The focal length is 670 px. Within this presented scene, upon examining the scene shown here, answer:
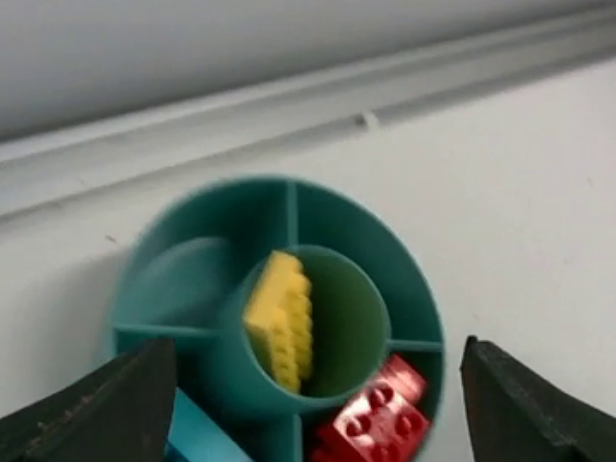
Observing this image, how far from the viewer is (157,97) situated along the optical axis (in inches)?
17.21

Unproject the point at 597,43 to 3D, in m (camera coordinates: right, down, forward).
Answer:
(0.282, -0.182, 0.646)

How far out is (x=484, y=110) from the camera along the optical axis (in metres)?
0.517

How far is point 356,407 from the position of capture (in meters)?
0.261

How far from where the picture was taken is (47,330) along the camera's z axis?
33.3cm

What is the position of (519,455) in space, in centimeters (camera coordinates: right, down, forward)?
(3.1, 3.3, 9.6)

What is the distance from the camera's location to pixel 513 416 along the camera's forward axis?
99 millimetres

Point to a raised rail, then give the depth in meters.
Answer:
(306, 90), 0.482 meters

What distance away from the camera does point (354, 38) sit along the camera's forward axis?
49.7cm

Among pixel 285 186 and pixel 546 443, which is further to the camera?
pixel 285 186

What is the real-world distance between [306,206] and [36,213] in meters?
0.155

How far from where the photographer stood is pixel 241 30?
415 mm

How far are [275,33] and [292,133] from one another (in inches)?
2.55

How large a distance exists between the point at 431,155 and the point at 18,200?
0.268 metres

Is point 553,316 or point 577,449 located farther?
point 553,316

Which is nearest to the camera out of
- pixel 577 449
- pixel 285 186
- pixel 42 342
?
pixel 577 449

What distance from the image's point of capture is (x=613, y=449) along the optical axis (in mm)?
79

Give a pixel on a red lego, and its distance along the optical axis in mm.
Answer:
(376, 428), 262 mm

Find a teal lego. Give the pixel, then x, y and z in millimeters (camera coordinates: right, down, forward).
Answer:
(206, 450), at (-40, 86, 262)

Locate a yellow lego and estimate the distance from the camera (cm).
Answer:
[282,318], 24.8 cm

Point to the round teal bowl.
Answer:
(139,287)

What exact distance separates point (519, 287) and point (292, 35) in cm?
22.9
